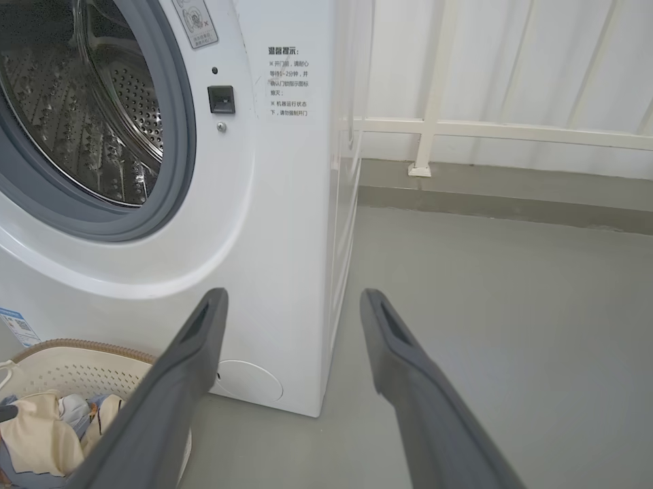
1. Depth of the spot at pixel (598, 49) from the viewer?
33.9 inches
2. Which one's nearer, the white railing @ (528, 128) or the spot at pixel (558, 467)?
the spot at pixel (558, 467)
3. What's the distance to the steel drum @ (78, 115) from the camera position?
20.3 inches
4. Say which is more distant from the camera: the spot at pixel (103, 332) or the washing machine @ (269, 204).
the spot at pixel (103, 332)
